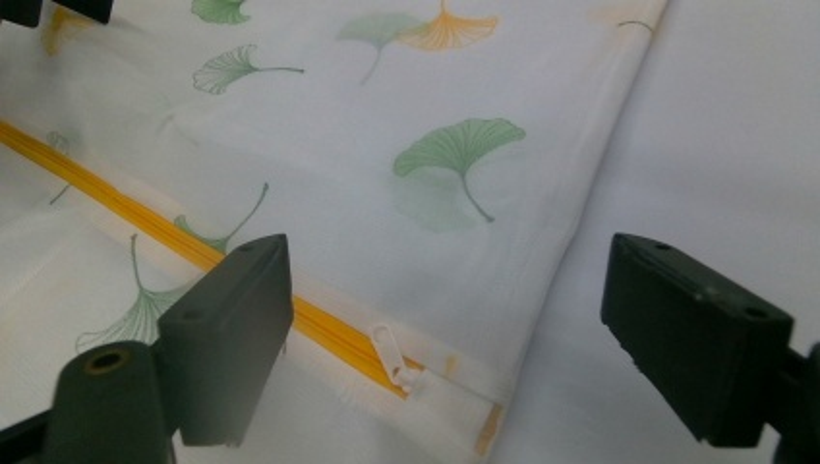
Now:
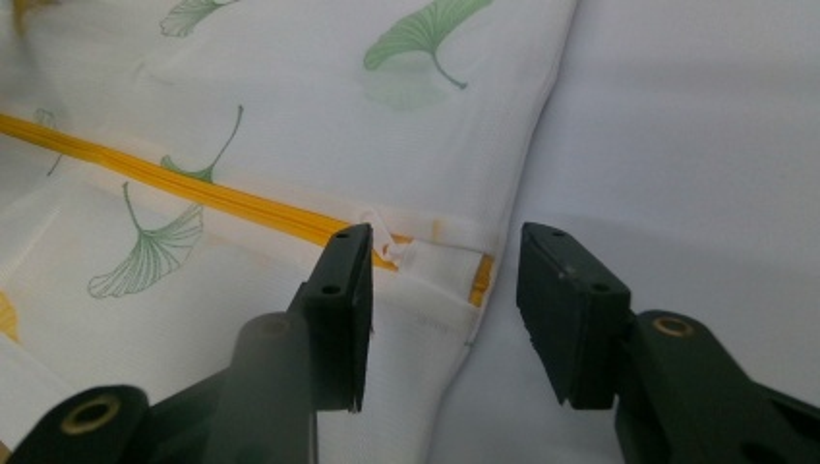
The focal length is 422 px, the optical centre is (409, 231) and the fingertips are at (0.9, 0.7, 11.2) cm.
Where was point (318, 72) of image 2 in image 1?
[345, 165]
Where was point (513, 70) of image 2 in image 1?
[536, 212]
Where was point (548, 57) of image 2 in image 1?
[571, 209]
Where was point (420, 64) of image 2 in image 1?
[449, 182]
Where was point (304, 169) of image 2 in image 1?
[319, 266]
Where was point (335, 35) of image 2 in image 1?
[368, 131]
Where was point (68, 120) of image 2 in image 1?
[83, 152]
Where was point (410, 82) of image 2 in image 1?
[438, 199]
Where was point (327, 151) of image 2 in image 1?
[345, 252]
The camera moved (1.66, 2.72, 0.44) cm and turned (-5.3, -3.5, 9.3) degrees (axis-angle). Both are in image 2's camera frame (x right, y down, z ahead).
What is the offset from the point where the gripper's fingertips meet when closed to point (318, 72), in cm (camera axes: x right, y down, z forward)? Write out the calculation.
Match in image 1: (345, 165)
Lens distortion: small
Without the rotation = (345, 165) rotated by (5.3, 3.5, -9.3) degrees = (357, 135)
Parallax in y = 135 − 72 = 63 px
Pixels from centre = 135 − 231 = -96 px
Depth = (focal length × move down − pixels from centre × move ahead) / parallax = (422 × 2.72 − (-96) × 0.44) / 63 = (1147.84 − (-42.24)) / 63 = 1190.08 / 63 = 18.9 cm
Right of the camera = (x − centre x) × depth / focal length = (318 − 409) × 18.9 / 422 = -4.1 cm
Down from the camera = (y − centre y) × depth / focal length = (72 − 231) × 18.9 / 422 = -7.1 cm
Offset = (right, down, depth) − fingertips = (-4.1, -7.1, 18.9) − (0.9, 0.7, 11.2) = (-5.0, -7.8, 7.7) cm
Between the fingers? no
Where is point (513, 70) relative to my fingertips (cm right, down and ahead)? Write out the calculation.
Match in image 1: (536, 212)
Lens distortion: small
Without the rotation = (536, 212) rotated by (5.3, 3.5, -9.3) degrees = (558, 149)
Parallax in y = 149 − 70 = 79 px
Pixels from centre = 149 − 231 = -82 px
Depth = (focal length × move down − pixels from centre × move ahead) / parallax = (422 × 2.72 − (-82) × 0.44) / 79 = (1147.84 − (-36.08)) / 79 = 1183.92 / 79 = 15.0 cm
Right of the camera = (x − centre x) × depth / focal length = (513 − 409) × 15.0 / 422 = 3.7 cm
Down from the camera = (y − centre y) × depth / focal length = (70 − 231) × 15.0 / 422 = -5.7 cm
Offset = (right, down, depth) − fingertips = (3.7, -5.7, 15.0) − (0.9, 0.7, 11.2) = (2.8, -6.4, 3.8) cm
Between the fingers? no
